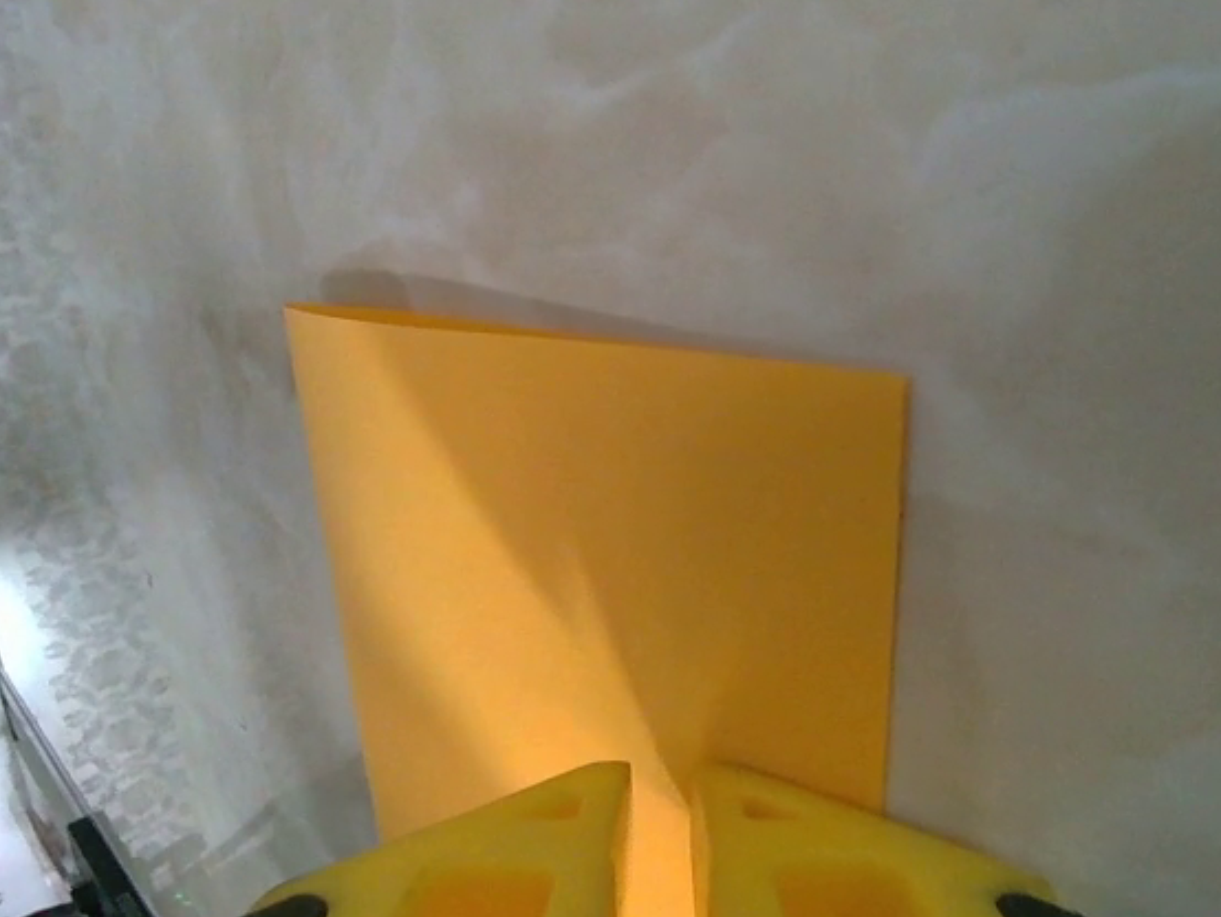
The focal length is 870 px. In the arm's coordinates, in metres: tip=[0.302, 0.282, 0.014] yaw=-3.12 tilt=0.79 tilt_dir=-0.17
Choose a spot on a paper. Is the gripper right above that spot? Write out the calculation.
Paper: pixel (593, 536)
Where the gripper would land: (678, 798)
Gap right in the picture ≈ -0.010 m
Gap up in the picture ≈ 0.028 m
Picture right, in the arm's axes = (cos(yaw), sin(yaw)) = (cos(-3.12), sin(-3.12)) = (-1.000, -0.022)
Picture up, in the arm's axes = (-sin(yaw), cos(yaw)) = (0.022, -1.000)
Move = gap right × picture right + gap up × picture up = -0.010 × (-1.000, -0.022) + 0.028 × (0.022, -1.000) = (0.011, -0.028) m
Target = tip + move = (0.302, 0.282) + (0.011, -0.028) = (0.313, 0.254) m
Length of the move = √(0.011² + (-0.028)²) = 0.030 m
Lined up (within 0.02 m)? 0.030 ≥ 0.02, so no
